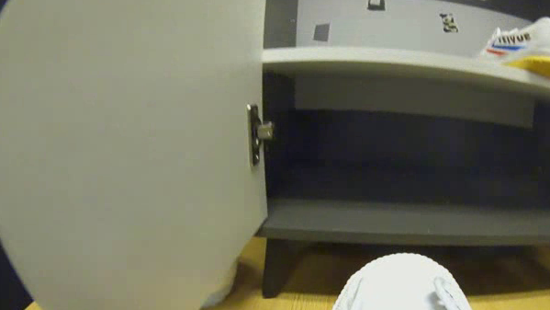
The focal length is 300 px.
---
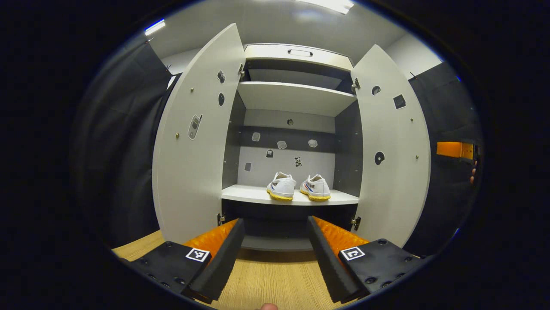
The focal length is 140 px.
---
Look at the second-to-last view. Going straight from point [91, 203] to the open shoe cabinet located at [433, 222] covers 32 cm.
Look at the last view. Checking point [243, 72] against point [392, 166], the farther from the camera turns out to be point [243, 72].
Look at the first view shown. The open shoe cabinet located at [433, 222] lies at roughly 29 cm from the camera.
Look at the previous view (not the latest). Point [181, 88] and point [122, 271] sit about 12 cm from each other.
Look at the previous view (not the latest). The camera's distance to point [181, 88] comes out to 18 cm.
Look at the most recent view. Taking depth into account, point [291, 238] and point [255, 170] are 42 cm apart.
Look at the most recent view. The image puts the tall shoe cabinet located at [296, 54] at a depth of 47 cm.
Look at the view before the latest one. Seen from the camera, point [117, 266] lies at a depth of 12 cm.
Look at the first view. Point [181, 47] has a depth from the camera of 17 cm.
